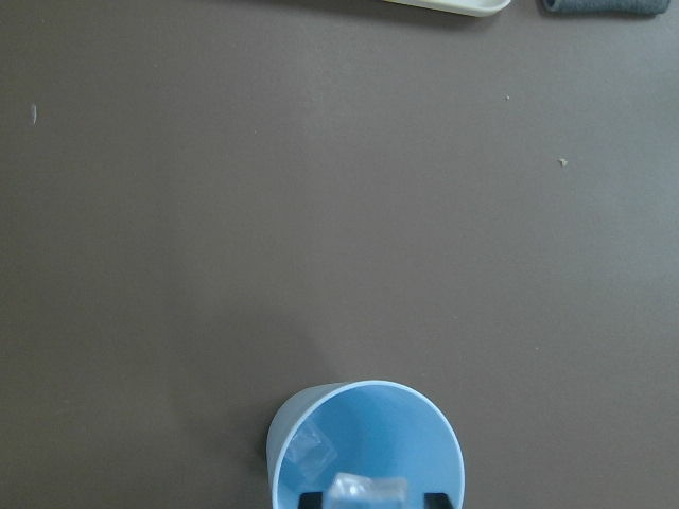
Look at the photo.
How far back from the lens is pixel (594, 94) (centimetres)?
That's 36.3 cm.
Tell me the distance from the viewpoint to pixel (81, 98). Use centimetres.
Approximately 25.5 cm.
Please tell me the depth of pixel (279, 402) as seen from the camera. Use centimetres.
I'd say 26.1 cm.
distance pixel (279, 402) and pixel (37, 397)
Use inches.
roughly 4.5 in
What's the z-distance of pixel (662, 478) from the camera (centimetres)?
About 32.8 cm.
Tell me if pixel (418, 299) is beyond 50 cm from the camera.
no
